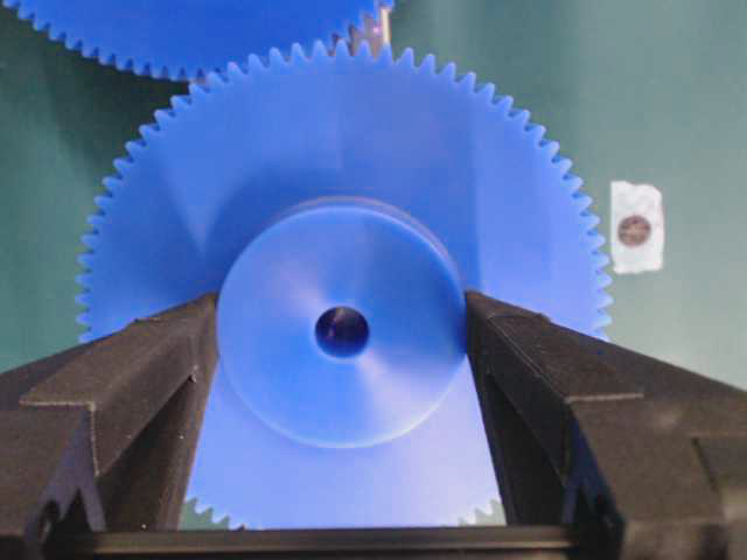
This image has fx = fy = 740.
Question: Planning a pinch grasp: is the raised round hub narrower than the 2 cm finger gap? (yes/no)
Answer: No.

